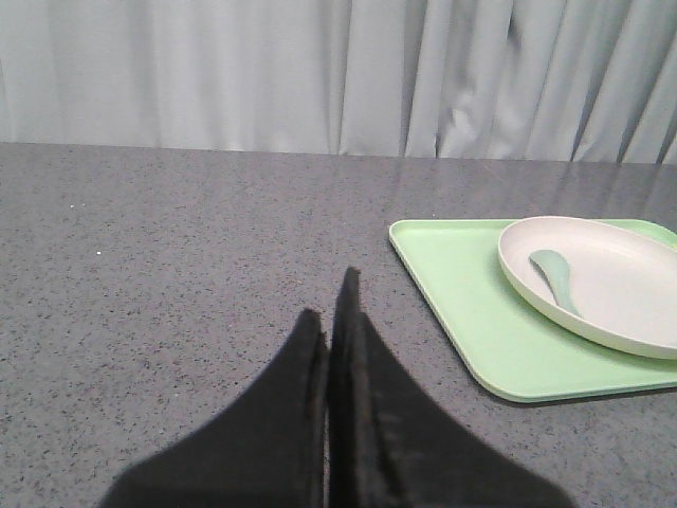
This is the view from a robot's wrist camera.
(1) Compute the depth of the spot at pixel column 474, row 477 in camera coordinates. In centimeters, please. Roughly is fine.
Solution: 6 cm
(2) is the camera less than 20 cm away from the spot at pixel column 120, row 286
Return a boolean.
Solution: False
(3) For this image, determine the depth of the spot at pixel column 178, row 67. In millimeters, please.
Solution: 695 mm
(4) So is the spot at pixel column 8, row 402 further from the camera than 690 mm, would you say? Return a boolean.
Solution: False
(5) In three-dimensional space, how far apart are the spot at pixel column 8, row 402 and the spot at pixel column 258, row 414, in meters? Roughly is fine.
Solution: 0.34 m
